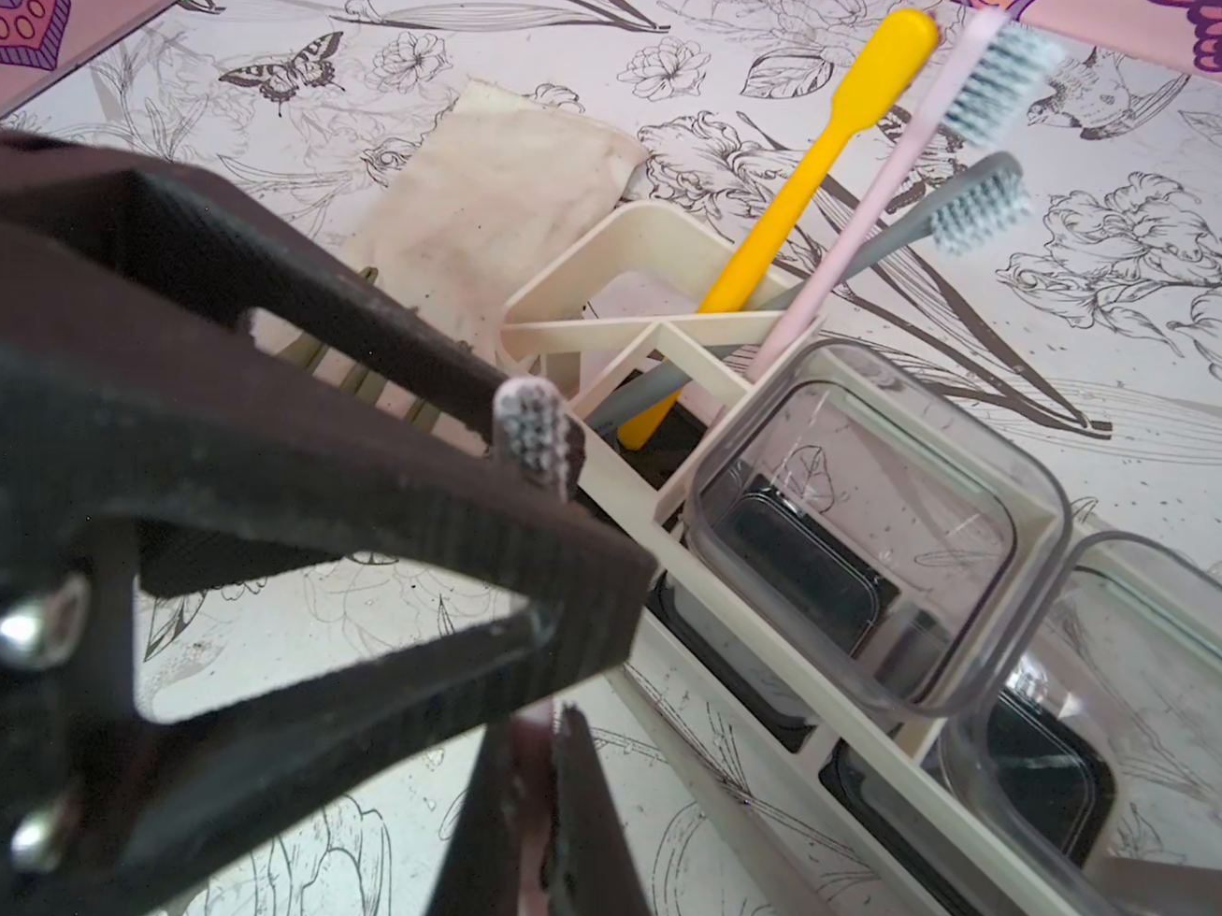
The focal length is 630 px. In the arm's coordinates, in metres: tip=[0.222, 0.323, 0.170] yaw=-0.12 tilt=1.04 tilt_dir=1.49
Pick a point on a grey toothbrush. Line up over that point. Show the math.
Grey toothbrush: at (975, 202)
Spot straight below the gripper: (567, 797)
Offset right in the image: about 0.105 m
Offset up in the image: about 0.109 m
Image right, in the arm's axes = (cos(yaw), sin(yaw)) = (cos(-0.12), sin(-0.12)) = (0.993, -0.120)
Image up, in the arm's axes = (-sin(yaw), cos(yaw)) = (0.120, 0.993)
Move = offset right * image right + offset up * image up = 0.105 * (0.993, -0.120) + 0.109 * (0.120, 0.993) = (0.117, 0.096) m
New position = tip + move = (0.222, 0.323) + (0.117, 0.096) = (0.339, 0.419) m
Length of the move = sqrt(0.117^2 + 0.096^2) = 0.151 m
Lined up to begin with (within 0.02 m)? 0.151 >= 0.02, so no
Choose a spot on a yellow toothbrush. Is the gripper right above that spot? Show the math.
Yellow toothbrush: at (907, 35)
Spot straight below the gripper: (567, 797)
Offset right in the image: about 0.082 m
Offset up in the image: about 0.128 m
Image right, in the arm's axes = (cos(yaw), sin(yaw)) = (cos(-0.12), sin(-0.12)) = (0.993, -0.120)
Image up, in the arm's axes = (-sin(yaw), cos(yaw)) = (0.120, 0.993)
Move = offset right * image right + offset up * image up = 0.082 * (0.993, -0.120) + 0.128 * (0.120, 0.993) = (0.097, 0.117) m
New position = tip + move = (0.222, 0.323) + (0.097, 0.117) = (0.319, 0.440) m
Length of the move = sqrt(0.097^2 + 0.117^2) = 0.152 m
Lined up (within 0.02 m)? 0.152 >= 0.02, so no
